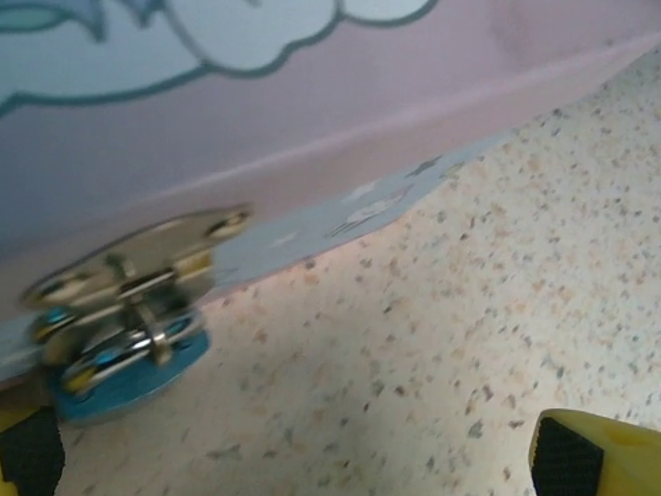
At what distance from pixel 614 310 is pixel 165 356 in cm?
13.2

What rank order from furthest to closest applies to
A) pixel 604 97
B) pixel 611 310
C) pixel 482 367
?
pixel 604 97 > pixel 611 310 > pixel 482 367

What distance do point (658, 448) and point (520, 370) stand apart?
6.2 cm

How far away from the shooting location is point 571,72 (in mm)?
70

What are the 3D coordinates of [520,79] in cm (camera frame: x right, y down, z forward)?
(2.2, -1.9, 6.3)

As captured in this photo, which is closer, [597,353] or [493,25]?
[493,25]

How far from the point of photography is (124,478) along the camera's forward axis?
0.097m

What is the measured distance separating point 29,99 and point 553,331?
142 millimetres

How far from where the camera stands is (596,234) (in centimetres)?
17.0

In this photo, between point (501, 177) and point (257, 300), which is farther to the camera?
point (501, 177)

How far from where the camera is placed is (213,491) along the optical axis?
10.2 centimetres

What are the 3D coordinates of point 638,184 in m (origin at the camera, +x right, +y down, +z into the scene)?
(0.102, -0.021, 0.187)

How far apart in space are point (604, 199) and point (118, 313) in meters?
0.158

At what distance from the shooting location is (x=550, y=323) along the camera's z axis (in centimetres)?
15.0

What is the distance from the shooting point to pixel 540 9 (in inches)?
2.66

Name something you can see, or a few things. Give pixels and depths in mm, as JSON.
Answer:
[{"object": "padlock", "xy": [125, 361], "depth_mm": 84}, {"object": "table", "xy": [507, 323], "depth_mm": 145}]

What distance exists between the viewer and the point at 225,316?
0.115m

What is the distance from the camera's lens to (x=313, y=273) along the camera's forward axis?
0.417ft
